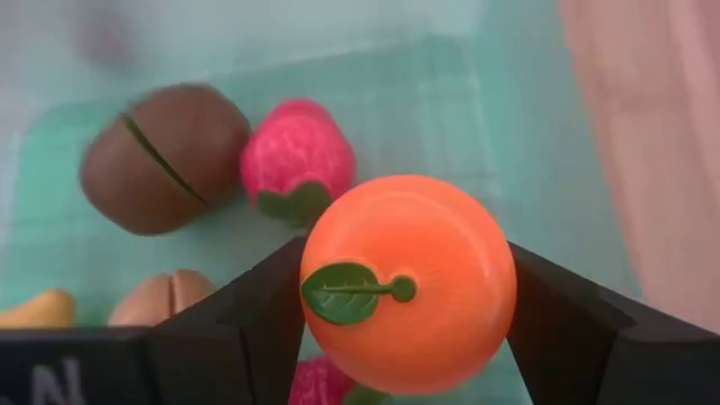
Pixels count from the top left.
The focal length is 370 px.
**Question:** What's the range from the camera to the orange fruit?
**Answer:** 7.5cm

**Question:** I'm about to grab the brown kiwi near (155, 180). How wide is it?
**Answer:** 6.3cm

